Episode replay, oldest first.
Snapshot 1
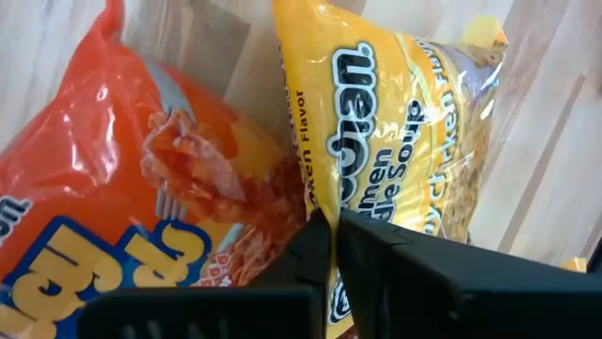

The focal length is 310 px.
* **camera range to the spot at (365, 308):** 3 inches
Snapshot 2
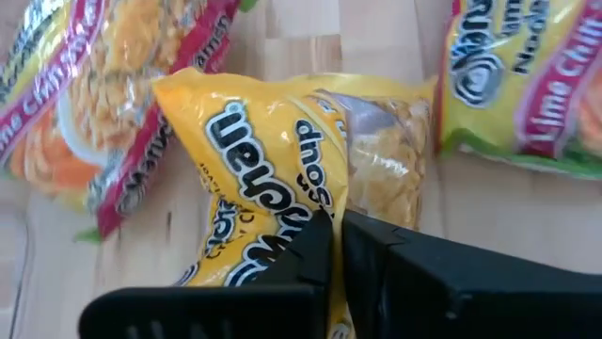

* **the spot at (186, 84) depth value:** 5 inches
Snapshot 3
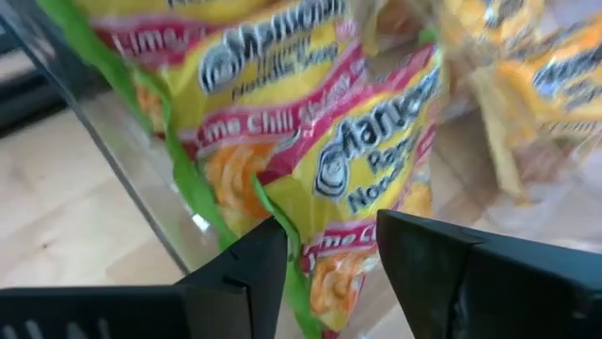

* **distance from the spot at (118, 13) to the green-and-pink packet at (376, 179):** 5 inches
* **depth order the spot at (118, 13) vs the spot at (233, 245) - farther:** the spot at (118, 13)
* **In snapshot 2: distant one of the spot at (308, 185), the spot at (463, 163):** the spot at (463, 163)
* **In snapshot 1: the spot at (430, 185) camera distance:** 5 inches
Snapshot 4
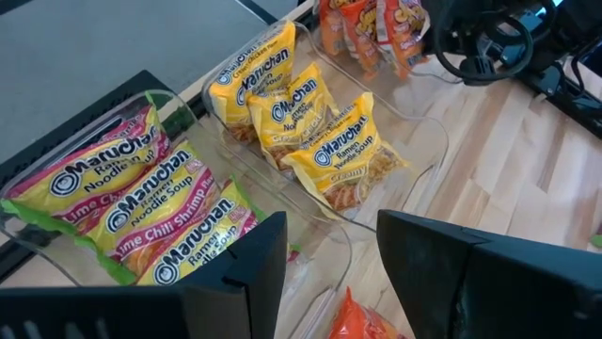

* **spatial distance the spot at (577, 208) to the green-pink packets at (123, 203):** 27 inches
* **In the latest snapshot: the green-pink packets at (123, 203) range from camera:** 10 inches
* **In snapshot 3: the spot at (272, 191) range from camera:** 4 inches
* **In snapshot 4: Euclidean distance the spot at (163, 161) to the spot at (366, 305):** 11 inches
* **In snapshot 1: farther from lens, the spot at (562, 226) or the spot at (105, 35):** the spot at (562, 226)
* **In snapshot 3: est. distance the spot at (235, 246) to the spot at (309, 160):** 2 inches
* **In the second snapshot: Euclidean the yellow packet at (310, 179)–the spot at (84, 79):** 5 inches
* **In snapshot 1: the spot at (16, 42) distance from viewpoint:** 4 inches
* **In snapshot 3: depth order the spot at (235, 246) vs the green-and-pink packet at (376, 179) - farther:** the green-and-pink packet at (376, 179)
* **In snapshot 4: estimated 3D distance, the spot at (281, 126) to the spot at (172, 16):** 57 inches
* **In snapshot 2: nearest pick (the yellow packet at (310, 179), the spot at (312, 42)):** the yellow packet at (310, 179)
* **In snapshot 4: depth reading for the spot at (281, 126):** 14 inches
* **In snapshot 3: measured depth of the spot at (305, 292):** 5 inches
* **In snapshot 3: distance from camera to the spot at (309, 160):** 4 inches
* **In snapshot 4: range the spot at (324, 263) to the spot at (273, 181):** 5 inches
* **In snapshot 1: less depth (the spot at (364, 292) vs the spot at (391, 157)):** the spot at (364, 292)
